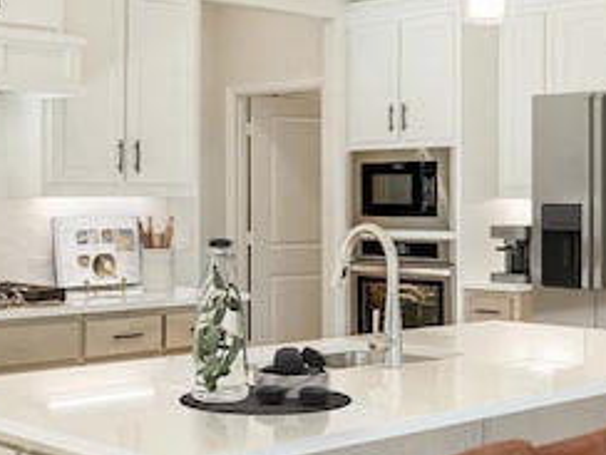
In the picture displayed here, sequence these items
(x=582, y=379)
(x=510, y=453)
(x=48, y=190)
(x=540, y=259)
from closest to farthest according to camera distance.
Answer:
(x=510, y=453) < (x=582, y=379) < (x=48, y=190) < (x=540, y=259)

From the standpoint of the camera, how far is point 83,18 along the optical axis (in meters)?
5.16

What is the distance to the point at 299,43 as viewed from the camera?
7611 mm

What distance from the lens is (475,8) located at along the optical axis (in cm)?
317

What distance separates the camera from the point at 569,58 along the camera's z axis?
19.9ft

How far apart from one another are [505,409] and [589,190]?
3369mm

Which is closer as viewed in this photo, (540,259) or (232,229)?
(540,259)

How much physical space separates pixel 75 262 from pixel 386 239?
2.70m

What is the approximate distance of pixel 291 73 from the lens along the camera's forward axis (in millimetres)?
7649

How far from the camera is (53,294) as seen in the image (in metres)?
4.90

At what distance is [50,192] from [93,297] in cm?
50

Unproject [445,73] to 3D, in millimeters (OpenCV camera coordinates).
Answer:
(768, -833, 6395)

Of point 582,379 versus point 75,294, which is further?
point 75,294

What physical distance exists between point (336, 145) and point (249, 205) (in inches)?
47.9

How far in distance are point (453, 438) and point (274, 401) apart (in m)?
0.62

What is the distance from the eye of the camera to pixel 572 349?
3550mm

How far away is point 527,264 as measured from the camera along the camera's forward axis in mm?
6229

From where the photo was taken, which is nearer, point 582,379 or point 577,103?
point 582,379

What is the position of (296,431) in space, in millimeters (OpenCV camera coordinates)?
(-13, 392, 2307)

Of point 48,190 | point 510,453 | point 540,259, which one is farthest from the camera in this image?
point 540,259

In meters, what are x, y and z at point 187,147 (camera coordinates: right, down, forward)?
(-0.55, -0.38, 5.63)

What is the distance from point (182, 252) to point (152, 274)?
0.40m

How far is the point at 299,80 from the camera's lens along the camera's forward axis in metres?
7.56
